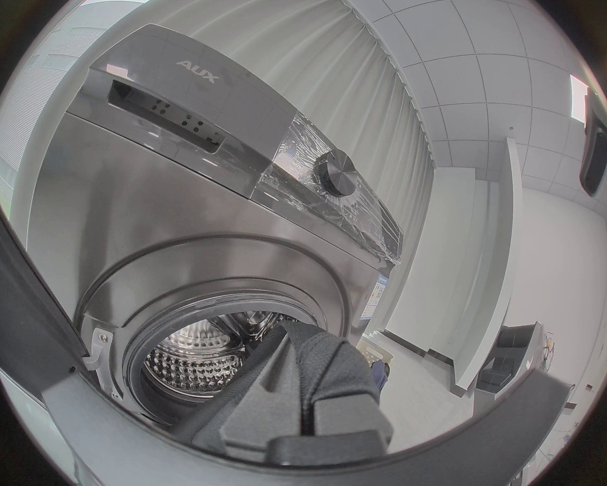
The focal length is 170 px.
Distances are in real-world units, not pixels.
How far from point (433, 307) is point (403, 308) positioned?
43.5cm

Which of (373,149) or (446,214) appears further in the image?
(446,214)

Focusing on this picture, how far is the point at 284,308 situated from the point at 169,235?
6.25 inches

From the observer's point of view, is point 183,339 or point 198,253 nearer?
point 198,253

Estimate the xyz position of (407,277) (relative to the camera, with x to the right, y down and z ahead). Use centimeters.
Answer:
(153.7, 51.6, 217.7)

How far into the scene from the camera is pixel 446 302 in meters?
1.734

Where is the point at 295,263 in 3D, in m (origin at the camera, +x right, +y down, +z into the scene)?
(-0.011, 0.026, 0.212)

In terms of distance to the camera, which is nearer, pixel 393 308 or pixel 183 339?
pixel 183 339

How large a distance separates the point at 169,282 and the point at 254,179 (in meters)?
0.130

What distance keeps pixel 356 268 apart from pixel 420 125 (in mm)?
2667

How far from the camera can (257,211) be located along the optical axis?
0.159 metres

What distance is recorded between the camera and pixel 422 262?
2085mm

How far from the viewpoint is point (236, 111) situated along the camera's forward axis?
0.117 m

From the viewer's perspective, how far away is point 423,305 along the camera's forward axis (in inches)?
75.46

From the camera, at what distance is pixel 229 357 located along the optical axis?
0.477m

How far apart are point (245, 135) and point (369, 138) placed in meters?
1.260

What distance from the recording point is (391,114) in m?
1.174

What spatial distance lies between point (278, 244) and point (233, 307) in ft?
0.289

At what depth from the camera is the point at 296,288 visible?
0.227 m

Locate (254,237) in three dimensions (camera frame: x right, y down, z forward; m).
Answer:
(-0.051, -0.006, 0.168)

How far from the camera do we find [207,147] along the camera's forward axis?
0.383 feet

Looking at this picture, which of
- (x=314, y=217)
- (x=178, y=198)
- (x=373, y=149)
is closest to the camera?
(x=178, y=198)

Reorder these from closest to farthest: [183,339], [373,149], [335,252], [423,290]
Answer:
[335,252] → [183,339] → [373,149] → [423,290]
